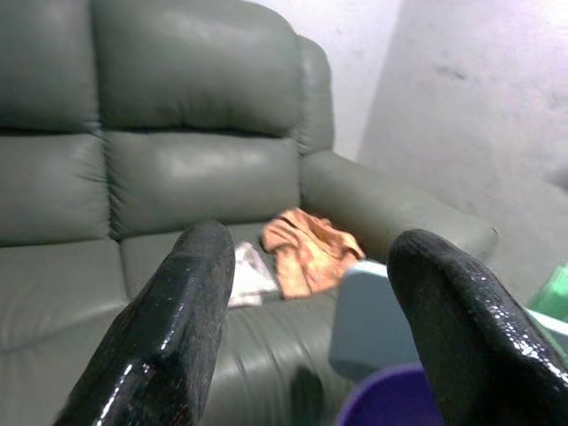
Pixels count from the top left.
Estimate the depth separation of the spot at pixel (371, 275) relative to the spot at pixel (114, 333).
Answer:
43.7 cm
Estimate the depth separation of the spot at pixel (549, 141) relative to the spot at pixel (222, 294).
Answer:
91.7 cm
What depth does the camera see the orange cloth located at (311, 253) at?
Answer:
86.5 cm
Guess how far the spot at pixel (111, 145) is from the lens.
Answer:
87.8 cm
